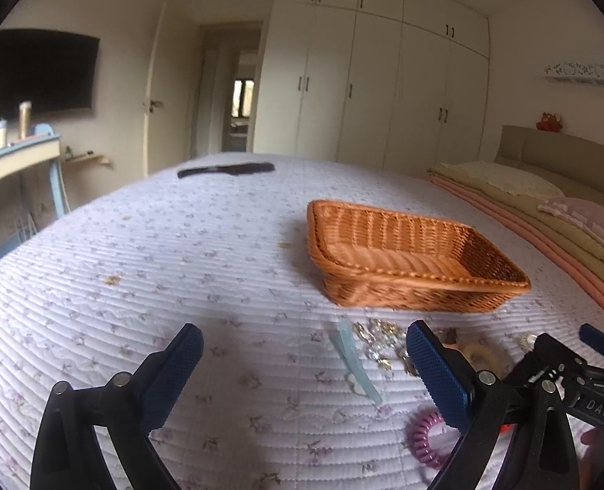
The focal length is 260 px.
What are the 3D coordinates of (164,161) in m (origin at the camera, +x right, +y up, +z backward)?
(-1.355, 0.830, -2.152)

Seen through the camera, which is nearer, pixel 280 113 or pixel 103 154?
pixel 103 154

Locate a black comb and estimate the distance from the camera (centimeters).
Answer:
(226,169), 76.4 centimeters

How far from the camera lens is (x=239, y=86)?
3595 millimetres

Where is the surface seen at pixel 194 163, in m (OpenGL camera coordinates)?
(-0.449, 0.342, -0.960)

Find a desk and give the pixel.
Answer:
(11, 158)

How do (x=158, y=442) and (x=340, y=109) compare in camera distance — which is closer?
(x=158, y=442)

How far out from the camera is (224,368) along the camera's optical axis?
0.164 meters

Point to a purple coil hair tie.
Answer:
(423, 438)

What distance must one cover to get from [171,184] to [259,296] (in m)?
0.510

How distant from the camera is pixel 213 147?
357.8 cm

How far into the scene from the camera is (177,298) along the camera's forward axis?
0.225 meters

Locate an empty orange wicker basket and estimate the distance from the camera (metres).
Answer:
(412, 258), 0.355 metres

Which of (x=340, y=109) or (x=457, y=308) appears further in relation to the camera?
(x=340, y=109)

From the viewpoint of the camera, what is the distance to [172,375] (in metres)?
0.073

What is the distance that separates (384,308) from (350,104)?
79.48 inches

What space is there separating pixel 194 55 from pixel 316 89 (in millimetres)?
1596

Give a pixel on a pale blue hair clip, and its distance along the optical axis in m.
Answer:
[355,360], 0.187 m

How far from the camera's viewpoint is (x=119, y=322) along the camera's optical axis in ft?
0.582

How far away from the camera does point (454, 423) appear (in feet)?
0.179

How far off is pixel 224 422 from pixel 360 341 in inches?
5.19

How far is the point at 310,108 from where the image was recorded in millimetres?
1865
